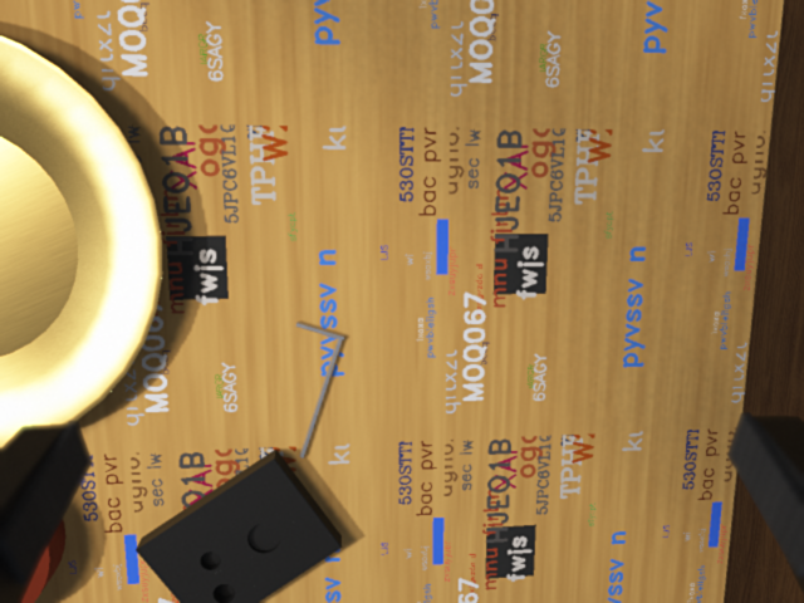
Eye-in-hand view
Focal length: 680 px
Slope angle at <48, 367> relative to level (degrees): 20 degrees
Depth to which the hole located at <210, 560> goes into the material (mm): 6 millimeters
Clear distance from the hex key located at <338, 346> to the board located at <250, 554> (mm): 9 millimeters
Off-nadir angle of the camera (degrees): 12 degrees
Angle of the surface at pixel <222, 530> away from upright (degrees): 90 degrees
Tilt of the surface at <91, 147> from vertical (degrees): 70 degrees
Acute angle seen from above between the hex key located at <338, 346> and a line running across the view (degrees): 71 degrees
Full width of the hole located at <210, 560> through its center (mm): 12 millimeters
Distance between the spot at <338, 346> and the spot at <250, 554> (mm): 132 millimeters
